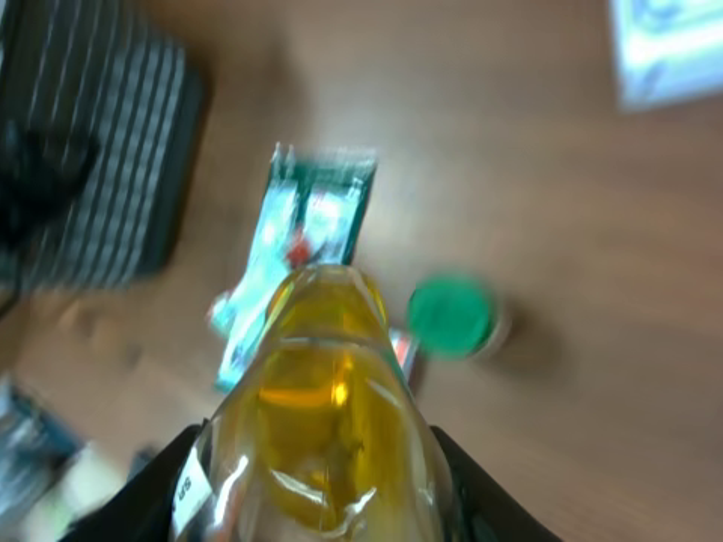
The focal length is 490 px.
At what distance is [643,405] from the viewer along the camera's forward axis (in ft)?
1.297

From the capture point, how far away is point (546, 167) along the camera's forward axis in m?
0.451

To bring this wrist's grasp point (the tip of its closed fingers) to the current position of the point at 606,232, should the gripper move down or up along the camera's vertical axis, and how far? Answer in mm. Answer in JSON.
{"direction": "up", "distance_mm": 66}

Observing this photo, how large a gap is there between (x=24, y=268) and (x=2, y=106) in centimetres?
16.9

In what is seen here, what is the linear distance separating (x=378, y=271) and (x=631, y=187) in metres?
0.234

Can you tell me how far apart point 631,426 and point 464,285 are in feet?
0.560

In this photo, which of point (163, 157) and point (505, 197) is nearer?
point (505, 197)

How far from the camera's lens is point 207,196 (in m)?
0.648

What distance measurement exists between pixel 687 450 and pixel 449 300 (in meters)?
0.202

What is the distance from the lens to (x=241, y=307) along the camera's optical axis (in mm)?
537

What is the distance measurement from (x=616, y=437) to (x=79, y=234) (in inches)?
22.55

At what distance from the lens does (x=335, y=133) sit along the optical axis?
562mm

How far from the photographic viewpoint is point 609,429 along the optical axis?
40.4cm

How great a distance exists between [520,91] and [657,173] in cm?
13.9

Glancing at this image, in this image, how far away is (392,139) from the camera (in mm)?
527

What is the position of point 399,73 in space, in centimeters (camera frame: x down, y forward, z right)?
(-21.4, 53.3, 4.0)

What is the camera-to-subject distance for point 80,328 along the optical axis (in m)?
0.750

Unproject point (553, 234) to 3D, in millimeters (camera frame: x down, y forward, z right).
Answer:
(-32, 441, 165)

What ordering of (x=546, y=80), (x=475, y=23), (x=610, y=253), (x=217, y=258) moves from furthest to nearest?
(x=217, y=258) > (x=475, y=23) > (x=546, y=80) > (x=610, y=253)

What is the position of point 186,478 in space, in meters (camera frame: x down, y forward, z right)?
(0.032, 0.072, -0.027)

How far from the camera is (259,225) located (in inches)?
22.89

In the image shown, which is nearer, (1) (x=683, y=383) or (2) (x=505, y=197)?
(1) (x=683, y=383)

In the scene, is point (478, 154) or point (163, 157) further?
point (163, 157)

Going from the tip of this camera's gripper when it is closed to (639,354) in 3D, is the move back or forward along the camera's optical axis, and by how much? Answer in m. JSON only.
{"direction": "forward", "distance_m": 0.307}

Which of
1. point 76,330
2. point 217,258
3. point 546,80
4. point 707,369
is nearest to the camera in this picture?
point 707,369

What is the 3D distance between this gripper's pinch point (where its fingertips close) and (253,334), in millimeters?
448

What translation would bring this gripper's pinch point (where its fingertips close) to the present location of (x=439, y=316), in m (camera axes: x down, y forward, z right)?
(0.001, 0.297, 0.069)
